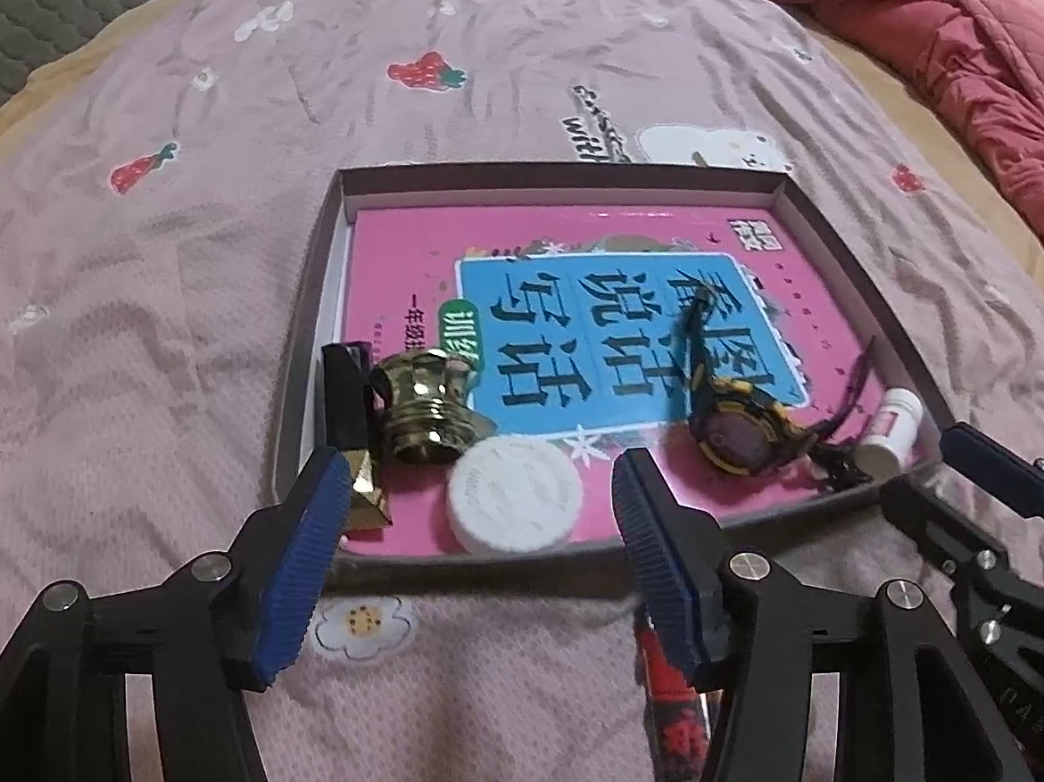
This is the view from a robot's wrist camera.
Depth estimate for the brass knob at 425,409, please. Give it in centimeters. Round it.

20 centimeters.

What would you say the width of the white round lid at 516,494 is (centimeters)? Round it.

5 centimeters.

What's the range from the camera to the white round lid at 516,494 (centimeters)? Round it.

19 centimeters.

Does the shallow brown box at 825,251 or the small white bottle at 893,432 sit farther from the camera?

The shallow brown box.

